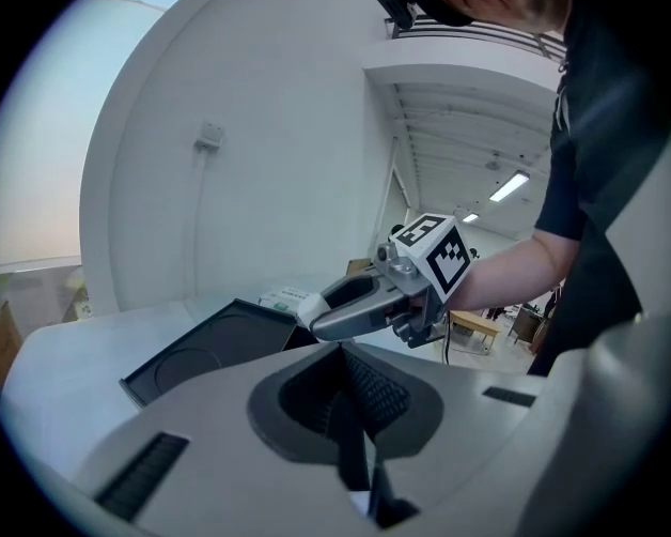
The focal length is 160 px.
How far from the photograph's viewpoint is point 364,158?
1243 millimetres

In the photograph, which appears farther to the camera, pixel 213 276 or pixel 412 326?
pixel 213 276

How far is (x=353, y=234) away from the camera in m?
1.518

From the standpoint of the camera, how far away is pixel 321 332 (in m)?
0.160

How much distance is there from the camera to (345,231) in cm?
136.6

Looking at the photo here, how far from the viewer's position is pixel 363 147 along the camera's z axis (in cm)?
115.8

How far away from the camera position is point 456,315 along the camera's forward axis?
2347mm

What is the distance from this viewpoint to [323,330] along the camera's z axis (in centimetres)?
15.9

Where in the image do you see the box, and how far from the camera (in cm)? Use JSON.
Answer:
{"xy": [200, 354], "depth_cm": 16.2}

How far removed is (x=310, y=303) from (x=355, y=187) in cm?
131.9

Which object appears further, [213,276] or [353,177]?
[353,177]

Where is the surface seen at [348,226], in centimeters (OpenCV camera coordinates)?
(11.8, -37.2, 138.9)

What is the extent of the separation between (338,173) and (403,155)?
1.786m

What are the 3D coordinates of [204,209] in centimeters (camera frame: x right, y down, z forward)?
(-44.7, -20.1, 44.3)

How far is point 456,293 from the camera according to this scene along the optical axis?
0.675 ft

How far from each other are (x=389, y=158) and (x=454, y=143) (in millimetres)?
990

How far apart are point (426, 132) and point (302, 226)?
216.8cm

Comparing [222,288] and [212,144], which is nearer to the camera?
[212,144]
